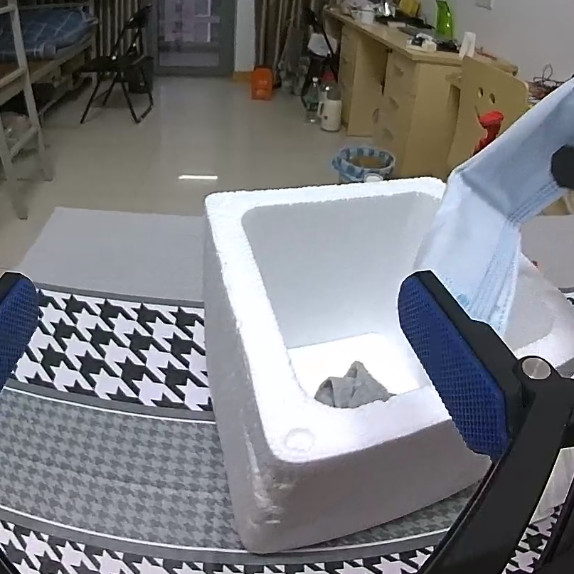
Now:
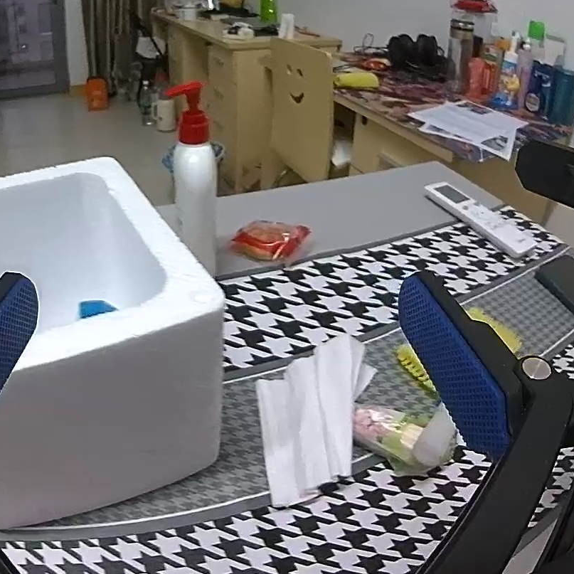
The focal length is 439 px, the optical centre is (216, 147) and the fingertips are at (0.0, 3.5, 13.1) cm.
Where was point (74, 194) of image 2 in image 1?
[403, 213]
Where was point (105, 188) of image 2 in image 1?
[434, 211]
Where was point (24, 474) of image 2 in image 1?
[339, 501]
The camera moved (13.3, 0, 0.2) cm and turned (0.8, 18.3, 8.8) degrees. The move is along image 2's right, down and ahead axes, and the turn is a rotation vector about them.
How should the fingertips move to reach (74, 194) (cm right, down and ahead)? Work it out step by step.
In image 1: (403, 213)
Lens distortion: too large to triangulate
Estimated depth: about 29.9 cm
Right of the camera: about -10.1 cm
Down from the camera: about 3.3 cm
From the fingertips = (right, down, depth) - fingertips = (-10.1, 3.3, 29.9) - (0.0, 3.5, 13.1) = (-10.1, -0.2, 16.8) cm
Is that point where the fingertips would close? no
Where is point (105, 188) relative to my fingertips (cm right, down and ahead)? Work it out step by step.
In image 1: (434, 211)
Lens distortion: too large to triangulate
Estimated depth: about 28.3 cm
Right of the camera: about -7.3 cm
Down from the camera: about 2.7 cm
From the fingertips = (right, down, depth) - fingertips = (-7.3, 2.7, 28.3) - (0.0, 3.5, 13.1) = (-7.3, -0.8, 15.2) cm
Is that point where the fingertips would close? no
